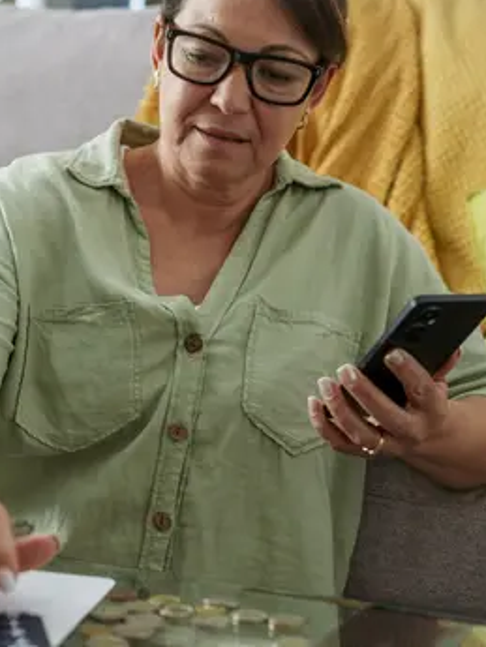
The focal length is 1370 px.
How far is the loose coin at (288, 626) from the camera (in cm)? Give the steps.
Opposite edges: (267, 625), (304, 623)
Physical size ≈ 2.5 cm
Size in pixels = sqrt((304 - 267)^2 + (625 - 623)^2) = 37 px
Depth = focal length * physical size / size in pixels = 1370 * 2.5 / 37 = 92.6 cm
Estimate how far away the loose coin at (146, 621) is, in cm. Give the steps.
Opposite edges: (126, 619), (163, 621)
Physical size ≈ 2.4 cm
Size in pixels = sqrt((163 - 126)^2 + (621 - 619)^2) = 37 px
Depth = focal length * physical size / size in pixels = 1370 * 2.4 / 37 = 88.9 cm
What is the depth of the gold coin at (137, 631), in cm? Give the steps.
Opposite edges: (113, 629), (156, 630)
Physical size ≈ 2.7 cm
Size in pixels = sqrt((156 - 113)^2 + (630 - 629)^2) = 43 px
Depth = focal length * physical size / size in pixels = 1370 * 2.7 / 43 = 86.0 cm
